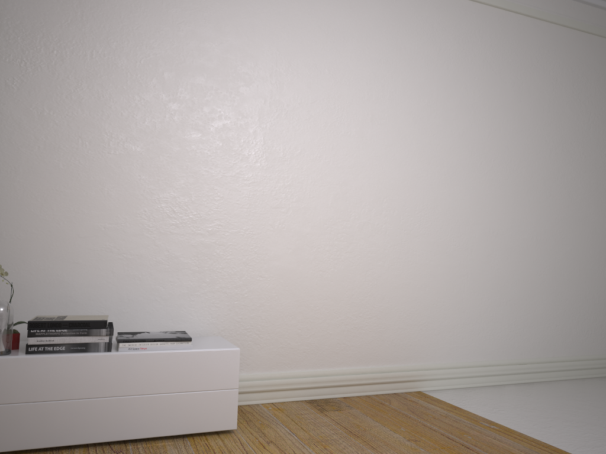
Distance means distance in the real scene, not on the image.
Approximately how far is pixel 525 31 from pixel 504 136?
907 mm

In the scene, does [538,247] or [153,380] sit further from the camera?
[538,247]

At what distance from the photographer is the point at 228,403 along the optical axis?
2.60 meters

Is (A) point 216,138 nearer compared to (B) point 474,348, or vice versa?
(A) point 216,138

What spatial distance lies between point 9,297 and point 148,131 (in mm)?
1146

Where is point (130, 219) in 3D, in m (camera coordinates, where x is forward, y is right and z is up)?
(2.96, -1.09, 0.04)

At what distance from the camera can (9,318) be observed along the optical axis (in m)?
2.29

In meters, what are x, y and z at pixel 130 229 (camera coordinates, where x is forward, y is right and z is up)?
(2.95, -1.09, -0.01)

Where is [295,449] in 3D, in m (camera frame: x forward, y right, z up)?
(2.42, -0.13, -1.03)

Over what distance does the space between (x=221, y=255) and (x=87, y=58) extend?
1.33 meters

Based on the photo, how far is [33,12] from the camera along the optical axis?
282 cm

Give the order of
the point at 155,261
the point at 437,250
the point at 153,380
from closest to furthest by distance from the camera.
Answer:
the point at 153,380 → the point at 155,261 → the point at 437,250

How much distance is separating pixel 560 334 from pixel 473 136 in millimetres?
1740

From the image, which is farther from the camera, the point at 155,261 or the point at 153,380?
the point at 155,261

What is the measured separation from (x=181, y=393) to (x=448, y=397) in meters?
1.86

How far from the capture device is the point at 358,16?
361 cm

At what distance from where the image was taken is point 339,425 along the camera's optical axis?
2.82 metres

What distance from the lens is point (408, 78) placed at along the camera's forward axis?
3747 millimetres

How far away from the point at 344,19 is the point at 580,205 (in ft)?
8.11

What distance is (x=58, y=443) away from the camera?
7.53ft

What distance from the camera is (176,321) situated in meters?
3.02

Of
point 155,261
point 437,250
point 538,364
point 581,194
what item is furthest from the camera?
point 581,194

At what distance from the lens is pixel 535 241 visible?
4136 millimetres
